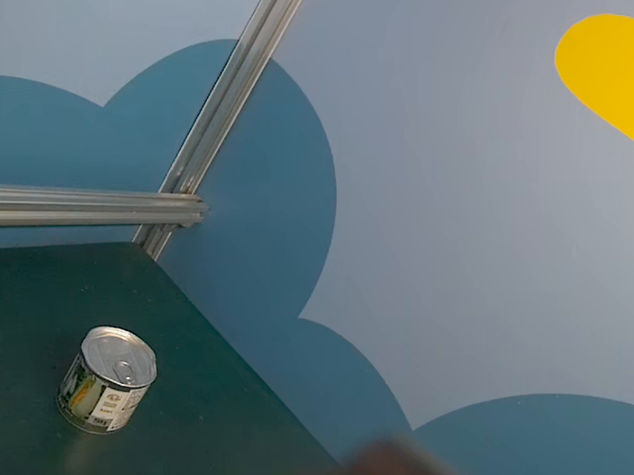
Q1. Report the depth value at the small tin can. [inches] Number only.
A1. 19.5

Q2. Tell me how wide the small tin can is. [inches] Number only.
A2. 2.6

